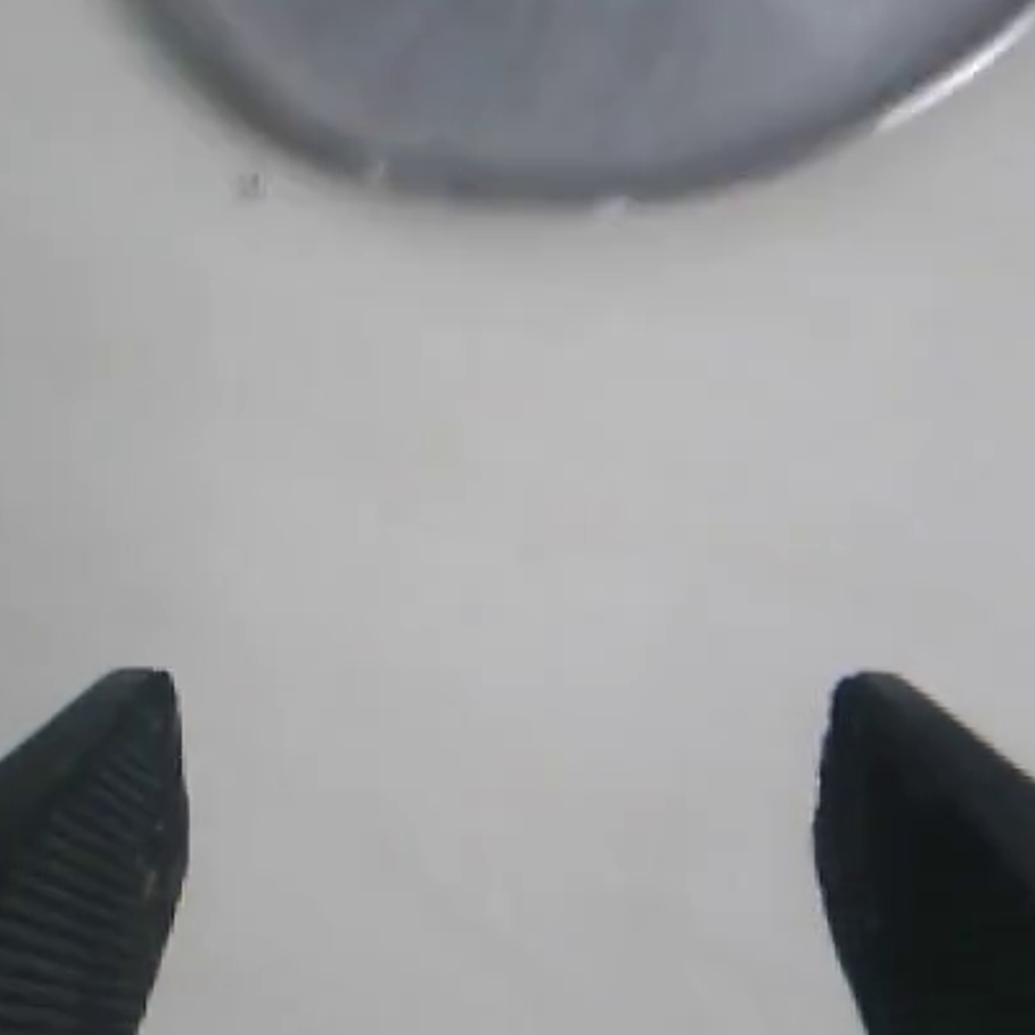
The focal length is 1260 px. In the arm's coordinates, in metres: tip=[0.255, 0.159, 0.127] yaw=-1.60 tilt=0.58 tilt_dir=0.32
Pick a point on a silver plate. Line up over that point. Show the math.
Silver plate: at (549, 24)
Where the gripper would land: (646, 708)
Error right in the image ≈ -0.023 m
Error up in the image ≈ 0.159 m
Image right, in the arm's axes = (cos(yaw), sin(yaw)) = (cos(-1.60), sin(-1.60)) = (-0.029, -1.000)
Image up, in the arm's axes = (-sin(yaw), cos(yaw)) = (1.000, -0.029)
Move = error right · image right + error up · image up = -0.023 · (-0.029, -1.000) + 0.159 · (1.000, -0.029) = (0.160, 0.018) m
New position = tip + move = (0.255, 0.159) + (0.160, 0.018) = (0.415, 0.177) m
Distance to move = √(0.160² + 0.018²) = 0.161 m
Lined up already (within 0.02 m)? 0.161 ≥ 0.02, so no
